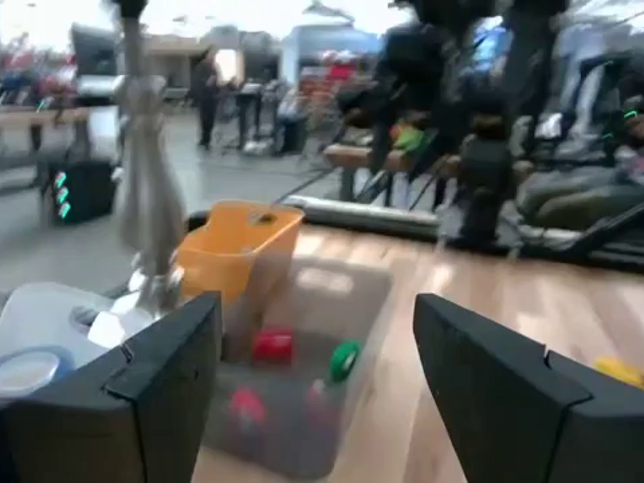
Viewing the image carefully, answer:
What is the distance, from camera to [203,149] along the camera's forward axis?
16.401ft

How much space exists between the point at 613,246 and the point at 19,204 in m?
4.28

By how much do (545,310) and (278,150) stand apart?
4731 millimetres

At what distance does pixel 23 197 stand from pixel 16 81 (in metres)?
1.02

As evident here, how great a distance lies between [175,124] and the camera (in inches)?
190.44

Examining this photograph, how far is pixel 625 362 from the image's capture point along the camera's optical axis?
0.46 metres

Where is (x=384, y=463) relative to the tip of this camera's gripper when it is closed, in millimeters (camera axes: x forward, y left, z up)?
(197, -43, -135)

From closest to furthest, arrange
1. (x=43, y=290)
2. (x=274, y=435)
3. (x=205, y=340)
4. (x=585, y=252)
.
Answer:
(x=205, y=340), (x=274, y=435), (x=43, y=290), (x=585, y=252)

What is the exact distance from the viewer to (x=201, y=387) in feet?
0.28

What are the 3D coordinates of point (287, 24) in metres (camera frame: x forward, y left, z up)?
(4.655, 0.375, 2.325)

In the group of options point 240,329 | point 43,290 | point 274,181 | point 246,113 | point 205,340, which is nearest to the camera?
point 205,340

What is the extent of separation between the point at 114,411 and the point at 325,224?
773mm

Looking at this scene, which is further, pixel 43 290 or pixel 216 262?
pixel 216 262

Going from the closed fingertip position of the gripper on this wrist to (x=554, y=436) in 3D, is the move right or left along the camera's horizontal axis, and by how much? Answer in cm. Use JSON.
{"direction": "right", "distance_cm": 3.2}

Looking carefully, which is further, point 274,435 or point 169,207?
point 169,207

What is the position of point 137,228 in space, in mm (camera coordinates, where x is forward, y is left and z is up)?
(343, 151, 10)

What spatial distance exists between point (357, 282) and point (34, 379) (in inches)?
11.08

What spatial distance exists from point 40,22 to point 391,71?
4293 mm

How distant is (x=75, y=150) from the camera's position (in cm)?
348.6

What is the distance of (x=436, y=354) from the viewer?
9.6cm

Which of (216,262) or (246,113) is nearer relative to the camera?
(216,262)

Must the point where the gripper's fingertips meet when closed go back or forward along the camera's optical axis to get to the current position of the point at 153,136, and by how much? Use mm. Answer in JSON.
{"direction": "forward", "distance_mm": 225}

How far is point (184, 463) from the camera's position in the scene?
3.04 inches

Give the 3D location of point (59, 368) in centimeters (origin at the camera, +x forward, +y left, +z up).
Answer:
(28.8, 18.5, -8.9)

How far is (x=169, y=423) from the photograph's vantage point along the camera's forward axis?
0.07 metres

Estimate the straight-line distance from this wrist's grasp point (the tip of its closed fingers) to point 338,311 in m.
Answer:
0.34

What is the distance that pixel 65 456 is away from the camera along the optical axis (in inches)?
1.66
